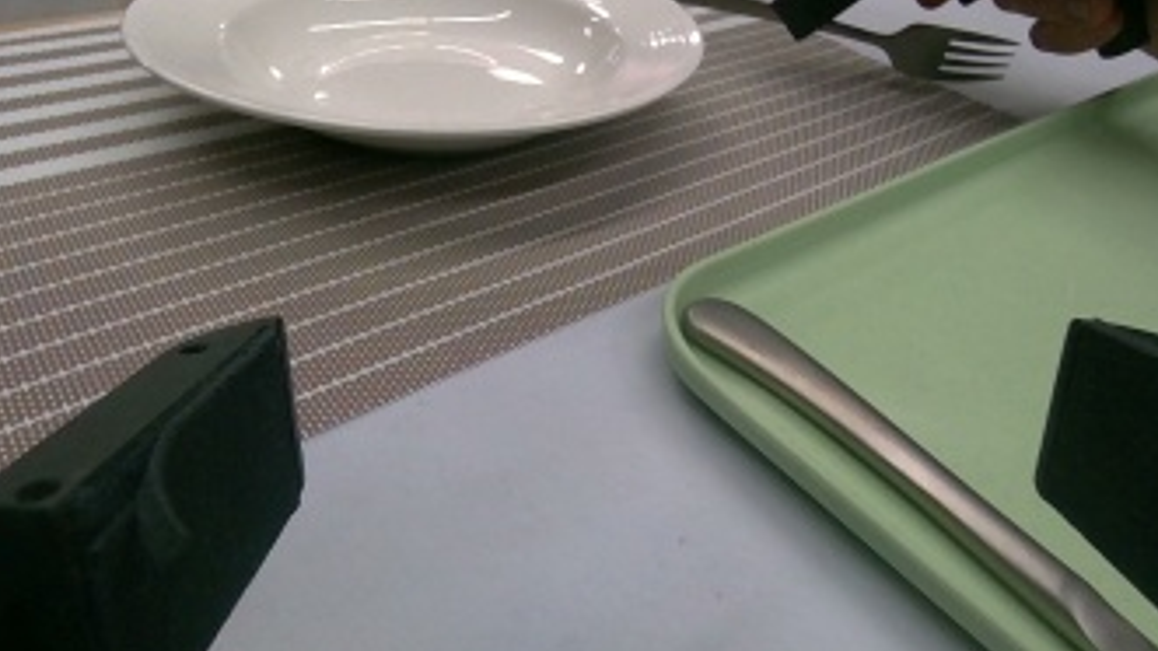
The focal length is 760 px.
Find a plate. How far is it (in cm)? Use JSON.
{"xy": [414, 43], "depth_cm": 33.5}
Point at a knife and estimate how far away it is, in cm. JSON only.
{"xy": [802, 386], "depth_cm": 18.5}
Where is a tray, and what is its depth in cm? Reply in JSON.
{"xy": [1135, 215], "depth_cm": 28.1}
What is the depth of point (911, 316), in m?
0.223
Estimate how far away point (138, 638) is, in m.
0.061
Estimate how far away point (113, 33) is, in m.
0.341
